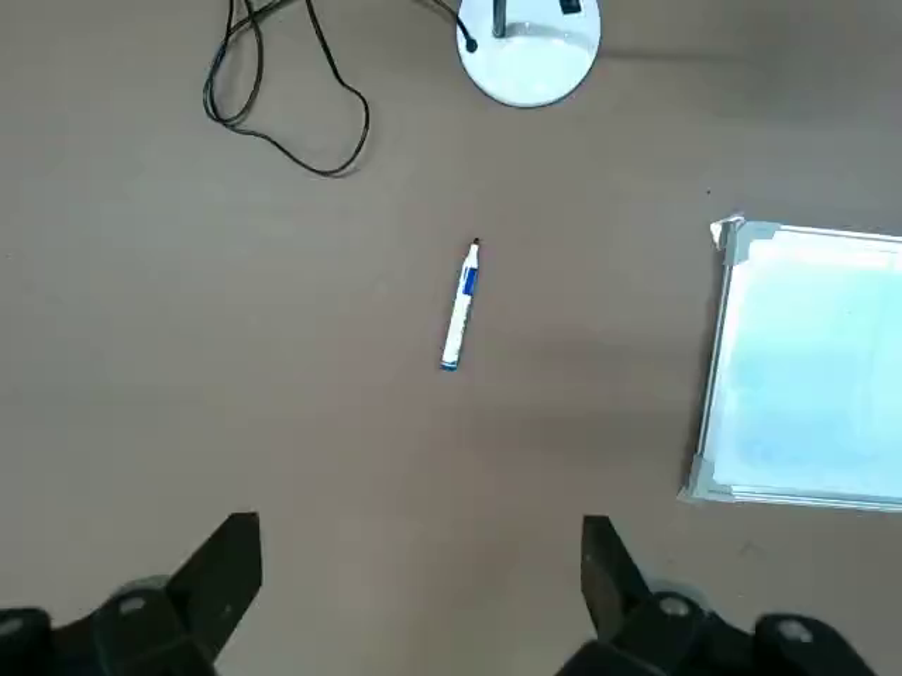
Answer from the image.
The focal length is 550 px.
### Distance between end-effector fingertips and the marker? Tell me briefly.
Roughly 40.7 centimetres.

